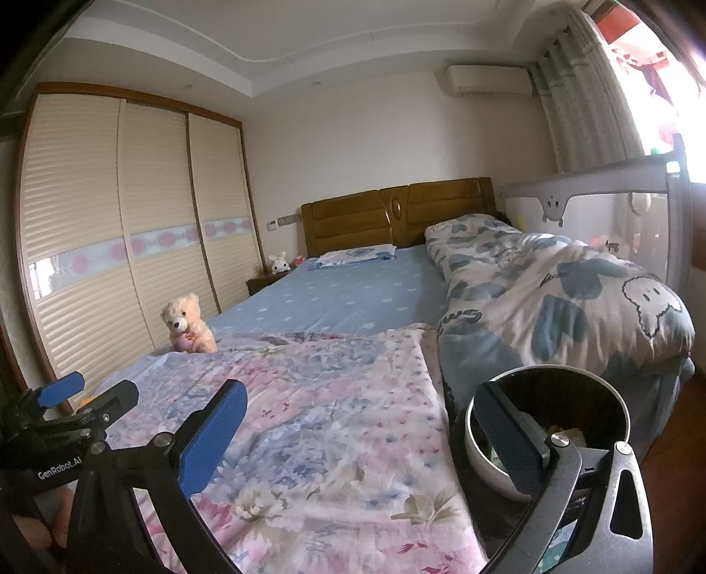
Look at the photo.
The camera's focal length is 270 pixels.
point (391, 499) distance to camera - 0.20 metres
line length point (391, 499) to point (393, 303) - 0.84 metres
point (214, 111) distance from viewpoint - 1.90 metres
